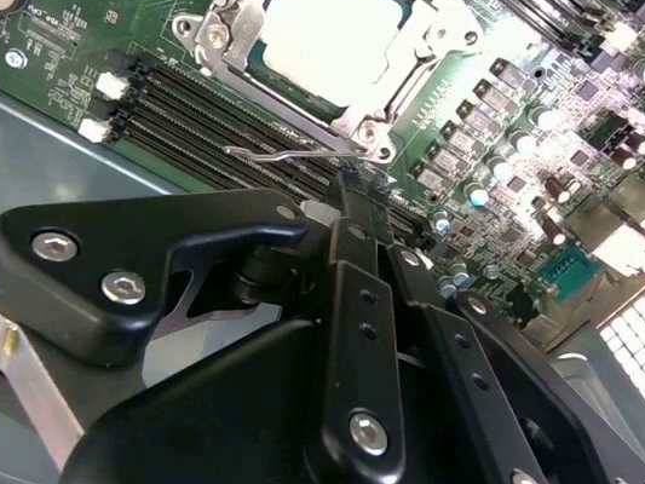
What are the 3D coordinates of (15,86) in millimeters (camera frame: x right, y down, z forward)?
(-126, -64, 192)

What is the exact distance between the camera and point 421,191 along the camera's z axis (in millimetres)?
216

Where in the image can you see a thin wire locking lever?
(282, 156)

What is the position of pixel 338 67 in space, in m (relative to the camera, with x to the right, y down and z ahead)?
(0.006, -0.066, 0.179)

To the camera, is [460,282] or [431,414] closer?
[431,414]

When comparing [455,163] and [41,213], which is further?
[455,163]

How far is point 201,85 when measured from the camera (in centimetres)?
19.0

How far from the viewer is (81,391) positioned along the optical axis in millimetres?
66

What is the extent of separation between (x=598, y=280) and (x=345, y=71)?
5.86 inches

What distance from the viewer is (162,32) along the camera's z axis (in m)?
0.18

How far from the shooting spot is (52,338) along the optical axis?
2.75 inches

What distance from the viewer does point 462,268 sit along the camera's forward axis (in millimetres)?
233

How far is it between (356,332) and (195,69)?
146 mm

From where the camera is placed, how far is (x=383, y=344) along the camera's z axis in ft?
0.27

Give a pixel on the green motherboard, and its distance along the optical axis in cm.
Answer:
(52,15), 17.7 cm

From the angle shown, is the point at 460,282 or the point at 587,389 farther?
the point at 460,282

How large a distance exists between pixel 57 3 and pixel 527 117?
189 mm

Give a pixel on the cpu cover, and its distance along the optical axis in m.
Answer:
[426, 61], 0.182 m

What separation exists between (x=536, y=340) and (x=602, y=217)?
64 mm

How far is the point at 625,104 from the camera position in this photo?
0.19 metres
